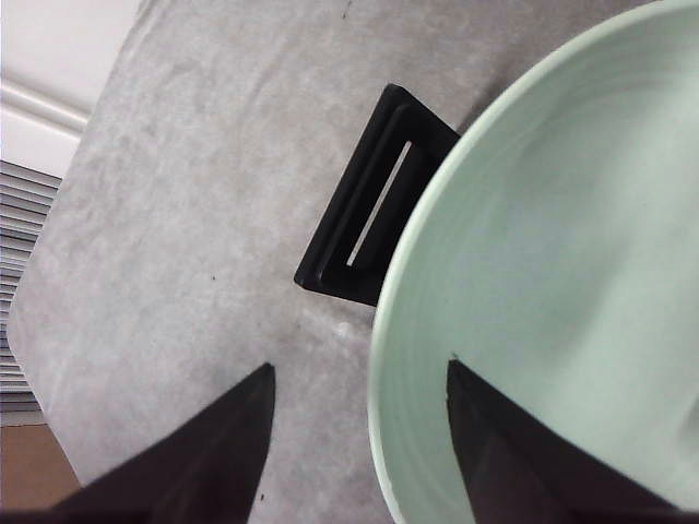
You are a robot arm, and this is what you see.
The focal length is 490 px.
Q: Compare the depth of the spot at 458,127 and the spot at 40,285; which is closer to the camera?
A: The spot at 458,127.
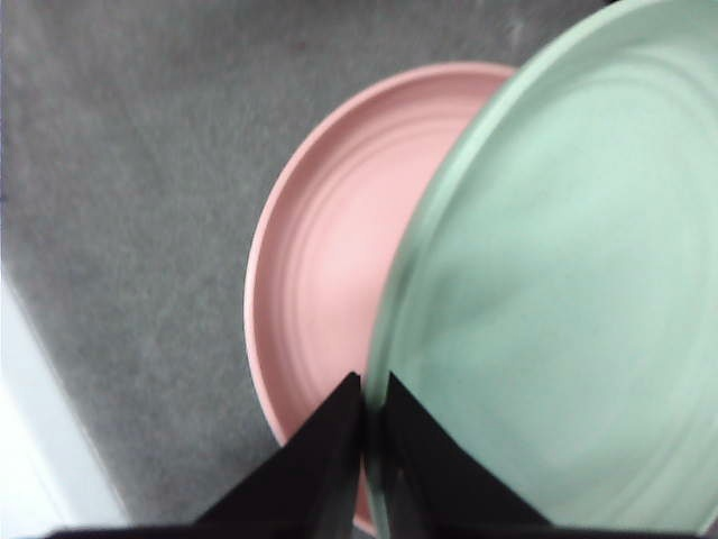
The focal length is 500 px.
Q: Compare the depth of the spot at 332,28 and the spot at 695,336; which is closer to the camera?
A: The spot at 695,336.
